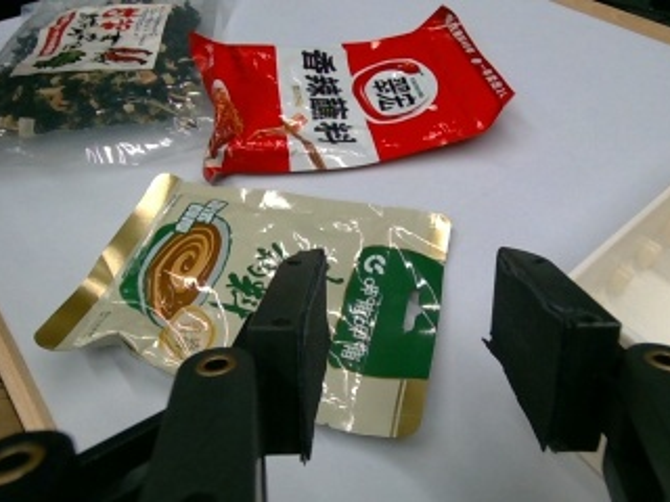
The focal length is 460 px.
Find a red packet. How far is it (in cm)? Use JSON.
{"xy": [359, 103], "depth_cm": 33.4}
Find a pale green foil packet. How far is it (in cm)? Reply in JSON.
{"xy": [170, 291], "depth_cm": 22.9}
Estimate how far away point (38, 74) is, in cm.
32.7
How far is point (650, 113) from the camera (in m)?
0.328
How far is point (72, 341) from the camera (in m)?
0.208
